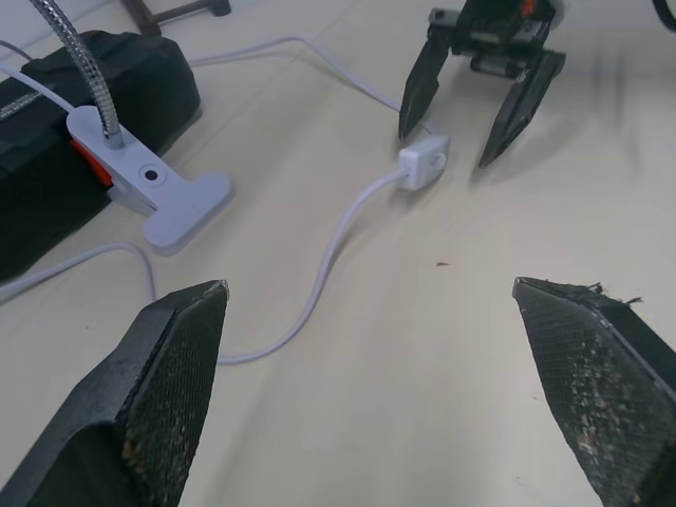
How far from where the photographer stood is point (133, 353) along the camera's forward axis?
2.59 inches

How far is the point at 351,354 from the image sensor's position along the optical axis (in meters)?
0.21

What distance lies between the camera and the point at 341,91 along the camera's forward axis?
1.266ft

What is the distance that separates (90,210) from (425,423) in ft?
0.92

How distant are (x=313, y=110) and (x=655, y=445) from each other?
35.9 cm

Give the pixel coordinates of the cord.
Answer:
(318,286)

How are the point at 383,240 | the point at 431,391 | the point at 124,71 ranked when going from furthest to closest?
1. the point at 124,71
2. the point at 383,240
3. the point at 431,391

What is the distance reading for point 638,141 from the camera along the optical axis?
28.7cm

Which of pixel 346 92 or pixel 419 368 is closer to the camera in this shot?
pixel 419 368

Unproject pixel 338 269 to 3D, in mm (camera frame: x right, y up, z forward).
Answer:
(1, -9, 250)

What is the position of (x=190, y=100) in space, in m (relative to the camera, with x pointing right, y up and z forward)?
(-0.131, 0.138, 0.370)

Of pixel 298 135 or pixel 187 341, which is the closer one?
pixel 187 341

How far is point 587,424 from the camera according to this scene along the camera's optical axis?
73 millimetres

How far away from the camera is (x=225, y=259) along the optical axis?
0.27 metres

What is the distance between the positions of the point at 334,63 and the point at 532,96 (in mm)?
223

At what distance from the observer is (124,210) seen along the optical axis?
32.0 centimetres

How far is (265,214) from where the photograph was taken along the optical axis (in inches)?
11.59

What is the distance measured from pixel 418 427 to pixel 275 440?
0.216 feet
